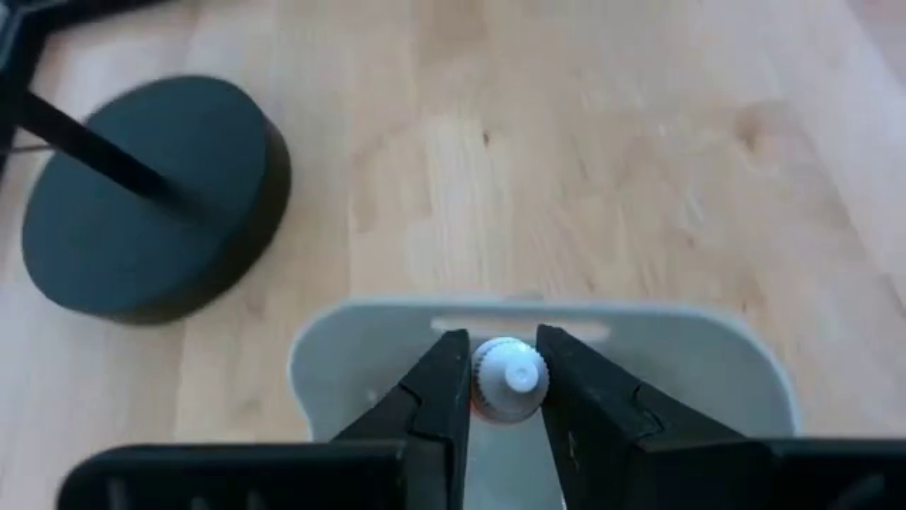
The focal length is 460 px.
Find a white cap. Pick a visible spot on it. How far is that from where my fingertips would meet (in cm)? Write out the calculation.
Where the fingertips would meet: at (499, 339), depth: about 11.0 cm
White cap: at (507, 361), depth: about 9.1 cm
Forward = object depth - fingertip depth = 9.1 - 11.0 = -1.9 cm
Right of the fingertips: about 0.0 cm
Down from the fingertips: about 0.1 cm
Straight-line distance = sqrt(forward^2 + right^2 + down^2) = sqrt((-1.9)^2 + 0.0^2 + 0.1^2) = 1.9 cm
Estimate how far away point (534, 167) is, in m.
0.233
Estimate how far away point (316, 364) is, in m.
0.137
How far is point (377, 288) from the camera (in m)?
0.226
